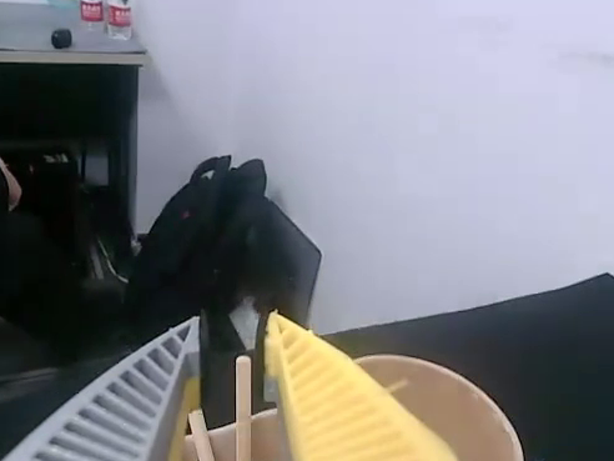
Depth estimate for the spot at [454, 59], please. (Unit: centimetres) 89.6 cm
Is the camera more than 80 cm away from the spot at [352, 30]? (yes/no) yes
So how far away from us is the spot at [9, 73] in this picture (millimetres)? 1648 mm
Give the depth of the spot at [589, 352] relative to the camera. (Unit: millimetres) 571 mm
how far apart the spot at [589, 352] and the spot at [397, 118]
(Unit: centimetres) 56.6 cm
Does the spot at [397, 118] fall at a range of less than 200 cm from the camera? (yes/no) yes
